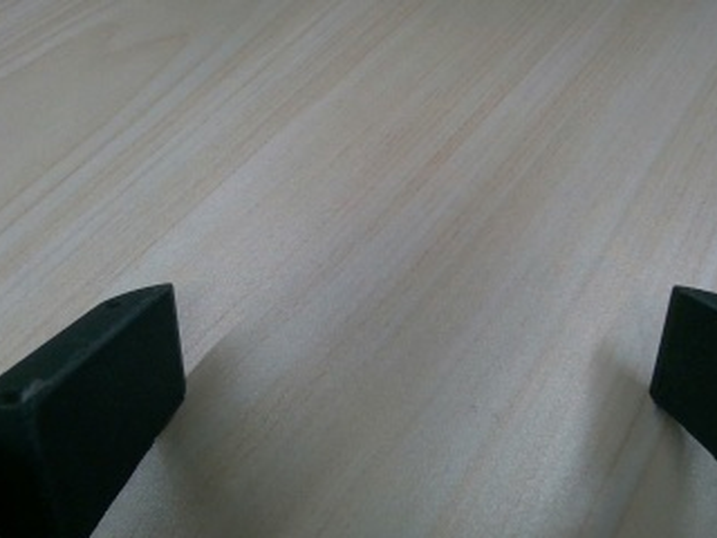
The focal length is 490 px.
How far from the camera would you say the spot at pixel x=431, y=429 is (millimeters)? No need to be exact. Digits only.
94
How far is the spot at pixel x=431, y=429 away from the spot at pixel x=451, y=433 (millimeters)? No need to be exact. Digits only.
4
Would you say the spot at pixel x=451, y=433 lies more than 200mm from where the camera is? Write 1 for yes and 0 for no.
0
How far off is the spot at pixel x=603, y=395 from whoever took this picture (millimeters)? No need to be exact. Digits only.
96
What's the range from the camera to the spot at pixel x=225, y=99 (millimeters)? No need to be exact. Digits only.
133
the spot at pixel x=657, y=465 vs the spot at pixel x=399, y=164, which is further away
spot at pixel x=399, y=164
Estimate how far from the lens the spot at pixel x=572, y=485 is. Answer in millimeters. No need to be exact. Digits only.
89
